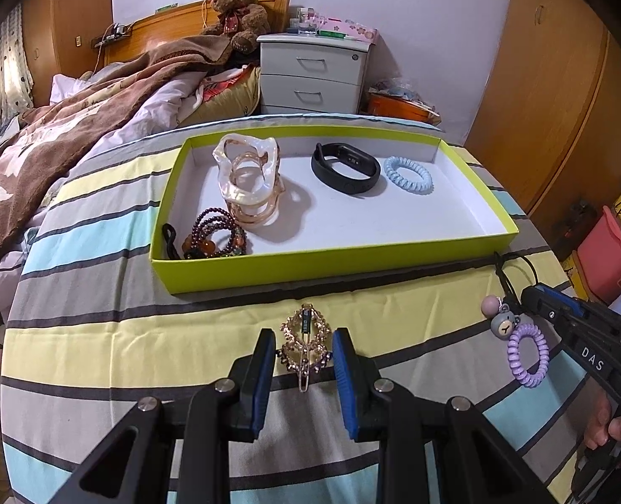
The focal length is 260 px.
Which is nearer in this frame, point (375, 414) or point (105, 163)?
point (375, 414)

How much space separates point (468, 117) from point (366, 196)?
1.38 metres

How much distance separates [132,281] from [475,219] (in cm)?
30.1

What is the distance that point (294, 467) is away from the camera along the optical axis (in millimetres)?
92

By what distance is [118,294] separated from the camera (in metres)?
0.14

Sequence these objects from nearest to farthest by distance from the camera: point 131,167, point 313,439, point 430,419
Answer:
point 430,419 → point 313,439 → point 131,167

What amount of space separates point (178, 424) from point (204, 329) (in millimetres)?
78

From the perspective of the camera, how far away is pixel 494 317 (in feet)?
0.49

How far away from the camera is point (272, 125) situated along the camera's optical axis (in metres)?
0.29

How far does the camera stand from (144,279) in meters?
0.15

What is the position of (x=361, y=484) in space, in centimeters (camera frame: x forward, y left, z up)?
(8.7, -2.7, -11.3)

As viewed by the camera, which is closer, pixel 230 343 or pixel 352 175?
pixel 230 343

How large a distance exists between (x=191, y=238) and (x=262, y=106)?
96.7 centimetres

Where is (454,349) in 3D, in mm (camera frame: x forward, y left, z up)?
(138, -93, -60)

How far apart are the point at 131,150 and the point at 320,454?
1.184 ft

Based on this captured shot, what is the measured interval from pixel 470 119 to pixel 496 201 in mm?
1332

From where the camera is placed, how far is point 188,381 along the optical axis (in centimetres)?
11.3

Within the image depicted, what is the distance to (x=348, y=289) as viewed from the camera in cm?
15.9

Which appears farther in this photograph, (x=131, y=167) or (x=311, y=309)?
(x=131, y=167)

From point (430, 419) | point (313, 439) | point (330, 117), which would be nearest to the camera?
point (430, 419)

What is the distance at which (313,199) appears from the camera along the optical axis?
20.5 centimetres

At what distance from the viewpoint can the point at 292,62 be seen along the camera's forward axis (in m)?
0.76

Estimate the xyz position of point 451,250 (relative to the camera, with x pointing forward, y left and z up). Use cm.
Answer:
(16.4, -9.9, 0.3)
